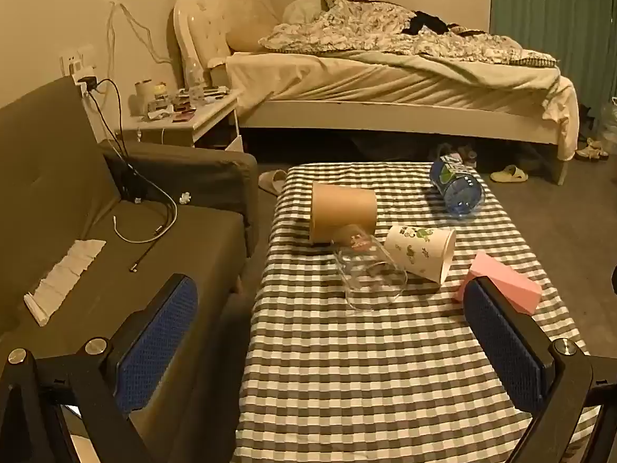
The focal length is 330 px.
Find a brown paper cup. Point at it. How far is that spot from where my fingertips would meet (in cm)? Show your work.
Where the fingertips would meet: at (328, 270), depth ≈ 13.1 cm
Brown paper cup: at (336, 206), depth ≈ 42.2 cm
Forward = object depth - fingertip depth = 42.2 - 13.1 = 29.1 cm
Right of the fingertips ≈ 1.0 cm
Down from the fingertips ≈ -0.7 cm
Distance = sqrt(forward^2 + right^2 + down^2) = sqrt(29.1^2 + 1.0^2 + (-0.7)^2) = 29.1 cm
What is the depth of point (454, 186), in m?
0.494
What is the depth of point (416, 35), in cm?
167.8
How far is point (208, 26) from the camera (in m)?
1.514
